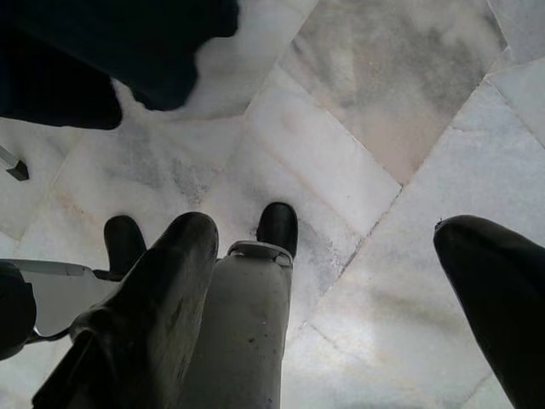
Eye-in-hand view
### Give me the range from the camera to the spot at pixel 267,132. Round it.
about 0.61 m

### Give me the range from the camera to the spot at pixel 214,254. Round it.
about 0.10 m

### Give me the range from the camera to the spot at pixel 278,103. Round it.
about 0.60 m

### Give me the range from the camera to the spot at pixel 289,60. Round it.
about 0.60 m

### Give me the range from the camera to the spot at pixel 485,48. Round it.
about 0.58 m

